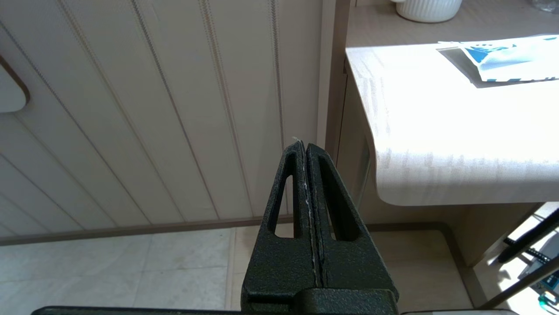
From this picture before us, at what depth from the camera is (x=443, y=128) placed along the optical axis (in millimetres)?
300

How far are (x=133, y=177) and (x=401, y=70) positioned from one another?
82.9 cm

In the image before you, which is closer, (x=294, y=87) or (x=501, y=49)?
(x=501, y=49)

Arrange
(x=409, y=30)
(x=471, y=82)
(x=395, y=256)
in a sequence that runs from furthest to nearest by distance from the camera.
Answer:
1. (x=395, y=256)
2. (x=409, y=30)
3. (x=471, y=82)

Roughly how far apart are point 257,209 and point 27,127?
2.322 feet

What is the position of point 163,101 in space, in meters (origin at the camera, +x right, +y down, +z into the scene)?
(-0.273, -0.135, 0.663)

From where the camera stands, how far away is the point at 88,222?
111.0 cm

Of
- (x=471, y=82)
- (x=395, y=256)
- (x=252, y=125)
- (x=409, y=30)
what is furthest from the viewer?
(x=395, y=256)

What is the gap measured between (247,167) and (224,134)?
0.471 ft

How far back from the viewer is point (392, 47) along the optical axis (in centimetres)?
41.2

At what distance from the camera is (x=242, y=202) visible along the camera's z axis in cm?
101.0

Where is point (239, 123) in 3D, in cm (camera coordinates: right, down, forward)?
(-10.1, -9.1, 71.5)

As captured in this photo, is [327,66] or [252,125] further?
[252,125]

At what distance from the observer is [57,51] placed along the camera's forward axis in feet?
1.86

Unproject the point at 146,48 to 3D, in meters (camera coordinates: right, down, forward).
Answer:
(-0.267, -0.222, 0.563)

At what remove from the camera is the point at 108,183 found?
913 mm

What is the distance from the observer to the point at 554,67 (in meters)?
0.34

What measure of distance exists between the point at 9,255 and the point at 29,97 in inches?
36.16

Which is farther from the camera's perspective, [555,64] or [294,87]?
[294,87]

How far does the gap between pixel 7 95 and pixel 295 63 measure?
0.66 meters

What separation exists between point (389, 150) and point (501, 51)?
24.8cm

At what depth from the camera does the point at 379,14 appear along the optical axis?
0.52 meters

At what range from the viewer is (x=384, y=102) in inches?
13.08
